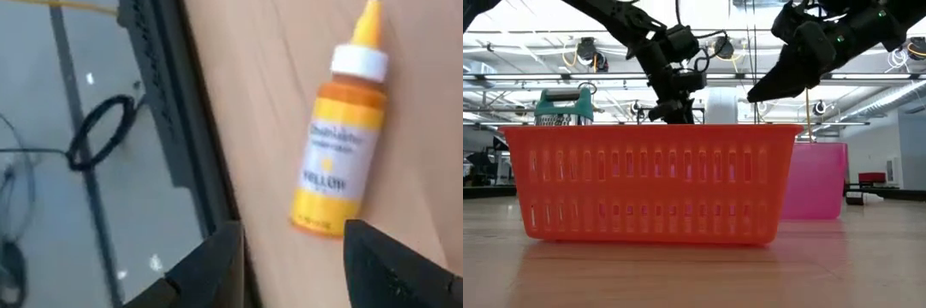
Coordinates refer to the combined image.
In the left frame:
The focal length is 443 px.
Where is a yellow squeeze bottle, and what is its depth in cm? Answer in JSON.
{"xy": [338, 142], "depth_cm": 20.4}
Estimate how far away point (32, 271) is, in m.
1.821
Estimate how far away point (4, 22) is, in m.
1.943
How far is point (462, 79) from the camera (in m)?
0.206
